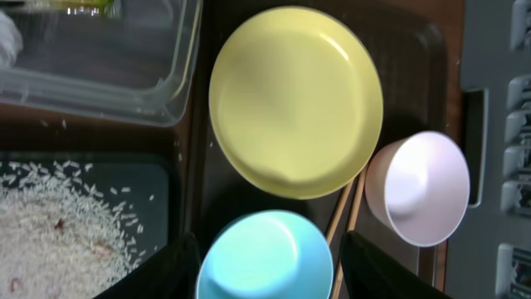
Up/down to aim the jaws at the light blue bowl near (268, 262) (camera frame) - Down
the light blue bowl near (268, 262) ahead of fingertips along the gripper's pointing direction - 122 mm
